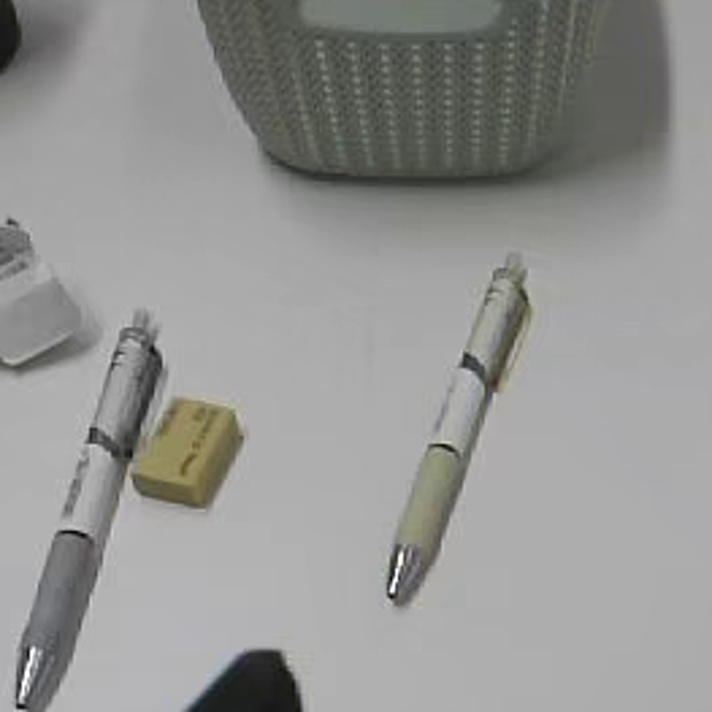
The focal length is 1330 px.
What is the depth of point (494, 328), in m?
0.441
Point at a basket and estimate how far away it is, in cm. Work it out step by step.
Location: (399, 20)
Opposite edges: (207, 25), (599, 25)
Size in the image = 599 - 207 = 392 px
Actual size ≈ 13.2 cm
Depth = focal length * actual size / size in the image = 1330 * 13.2 / 392 = 44.8 cm
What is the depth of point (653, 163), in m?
0.509
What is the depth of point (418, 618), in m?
0.384
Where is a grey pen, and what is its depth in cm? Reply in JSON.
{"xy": [134, 372], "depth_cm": 42.5}
